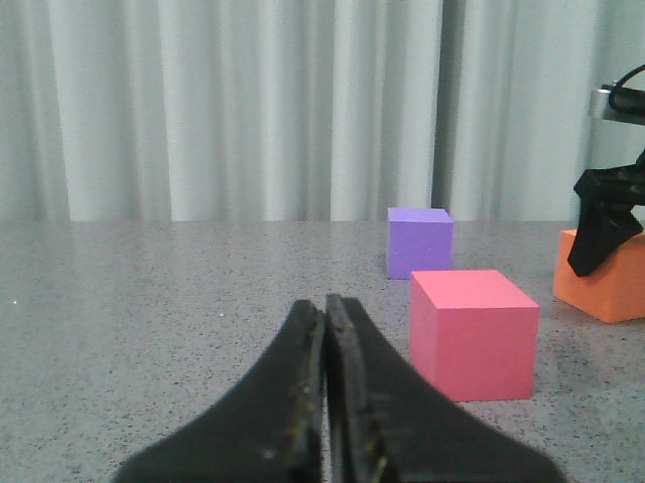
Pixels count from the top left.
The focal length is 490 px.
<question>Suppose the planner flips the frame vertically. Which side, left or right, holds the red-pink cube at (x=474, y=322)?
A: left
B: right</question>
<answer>B: right</answer>
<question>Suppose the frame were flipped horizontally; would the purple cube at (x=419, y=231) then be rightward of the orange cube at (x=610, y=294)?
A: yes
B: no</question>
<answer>A: yes</answer>
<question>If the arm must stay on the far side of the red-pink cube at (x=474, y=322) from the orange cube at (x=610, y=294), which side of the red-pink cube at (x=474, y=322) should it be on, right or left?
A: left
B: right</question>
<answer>A: left</answer>
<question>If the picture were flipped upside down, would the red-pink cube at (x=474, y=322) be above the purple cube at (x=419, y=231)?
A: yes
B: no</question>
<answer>A: yes</answer>
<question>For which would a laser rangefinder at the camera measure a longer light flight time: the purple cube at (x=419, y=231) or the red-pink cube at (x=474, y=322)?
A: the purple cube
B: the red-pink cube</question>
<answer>A: the purple cube</answer>
